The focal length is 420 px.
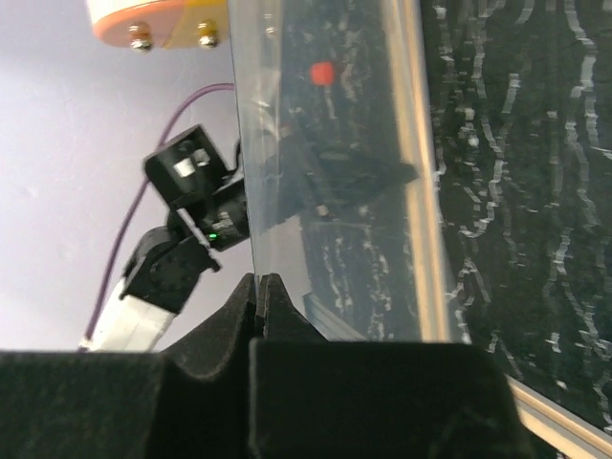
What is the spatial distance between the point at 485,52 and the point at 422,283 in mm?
220

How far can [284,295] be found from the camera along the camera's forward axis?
0.117 metres

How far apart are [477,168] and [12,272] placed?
68.0 centimetres

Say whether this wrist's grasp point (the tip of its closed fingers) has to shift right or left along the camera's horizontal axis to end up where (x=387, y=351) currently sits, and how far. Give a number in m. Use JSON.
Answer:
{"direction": "right", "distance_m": 0.023}

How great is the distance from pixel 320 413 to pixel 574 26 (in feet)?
0.968

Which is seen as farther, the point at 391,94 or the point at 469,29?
the point at 391,94

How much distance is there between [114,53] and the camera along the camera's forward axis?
0.634 meters

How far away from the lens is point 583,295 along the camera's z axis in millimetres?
286

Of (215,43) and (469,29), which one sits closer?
(469,29)

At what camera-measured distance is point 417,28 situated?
1.170ft

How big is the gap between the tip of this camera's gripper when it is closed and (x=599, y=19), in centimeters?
23.6

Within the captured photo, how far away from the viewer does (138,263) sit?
0.374 meters

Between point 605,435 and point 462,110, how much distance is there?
257 mm

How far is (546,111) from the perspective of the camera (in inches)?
10.82

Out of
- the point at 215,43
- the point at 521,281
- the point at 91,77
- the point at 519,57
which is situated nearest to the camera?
the point at 519,57

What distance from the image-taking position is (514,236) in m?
0.324

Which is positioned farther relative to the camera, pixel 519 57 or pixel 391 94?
pixel 391 94

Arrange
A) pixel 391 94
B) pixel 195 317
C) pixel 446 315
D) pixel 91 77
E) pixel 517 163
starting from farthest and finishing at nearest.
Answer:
pixel 195 317 > pixel 91 77 > pixel 446 315 > pixel 391 94 > pixel 517 163

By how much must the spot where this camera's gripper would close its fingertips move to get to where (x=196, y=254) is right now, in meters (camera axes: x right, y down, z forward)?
(-0.085, 0.004, 0.232)

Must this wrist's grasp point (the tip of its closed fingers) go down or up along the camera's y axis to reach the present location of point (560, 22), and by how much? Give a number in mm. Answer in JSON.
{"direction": "up", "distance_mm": 141}

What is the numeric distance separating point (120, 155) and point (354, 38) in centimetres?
44.0

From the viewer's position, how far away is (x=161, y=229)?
400mm

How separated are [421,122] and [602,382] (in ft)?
0.792

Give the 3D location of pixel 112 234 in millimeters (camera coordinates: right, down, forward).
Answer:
(-325, 9, 675)

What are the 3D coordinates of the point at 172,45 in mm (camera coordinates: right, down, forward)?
(-155, -214, 473)

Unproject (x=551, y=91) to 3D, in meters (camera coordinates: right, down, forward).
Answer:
(0.154, -0.087, 0.269)

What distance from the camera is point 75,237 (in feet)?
2.150
